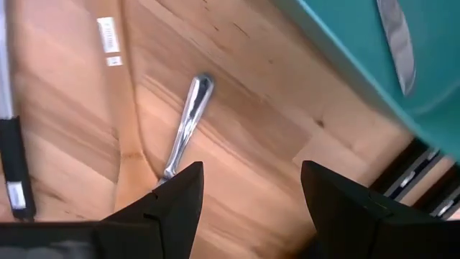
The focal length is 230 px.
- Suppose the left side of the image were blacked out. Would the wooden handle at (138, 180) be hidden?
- yes
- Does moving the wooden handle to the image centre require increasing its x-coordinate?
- yes
